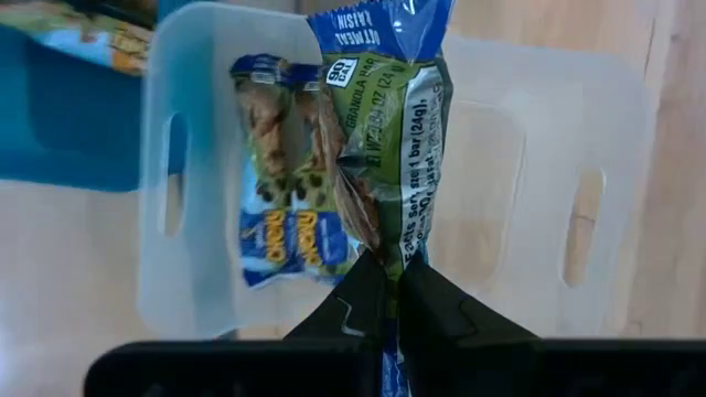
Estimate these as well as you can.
Taking point <388, 126> as the closer one, how much farther is point <677, 320>?
15.9 cm.
Find the distance between the granola bar located at <381, 132> and the camera.
7.9 cm.
Estimate depth: point <675, 238>.
23.0 cm.
Okay, point <408, 208> versus point <198, 143>: which one's closer to the camera?
Point <408, 208>.
